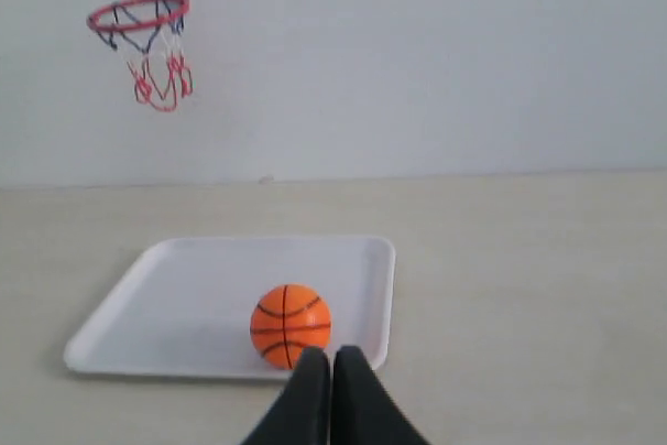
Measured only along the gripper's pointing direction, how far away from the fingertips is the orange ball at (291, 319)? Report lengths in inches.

Something like 9.3 inches.

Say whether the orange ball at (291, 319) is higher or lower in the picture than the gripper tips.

The orange ball at (291, 319) is higher in the picture.

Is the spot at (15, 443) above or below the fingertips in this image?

In the image, the spot at (15, 443) is below the fingertips.

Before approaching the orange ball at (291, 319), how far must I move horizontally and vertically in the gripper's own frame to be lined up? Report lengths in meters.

Shift 0.028 meters to the left and 0.112 meters down.

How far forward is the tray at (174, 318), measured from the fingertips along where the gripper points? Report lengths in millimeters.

327 millimeters along the approach axis.

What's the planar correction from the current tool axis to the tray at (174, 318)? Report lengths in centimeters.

The in-plane displacement from the gripper axis to the tray at (174, 318) amounts to 13.8 centimeters to the left and 15.9 centimeters down.

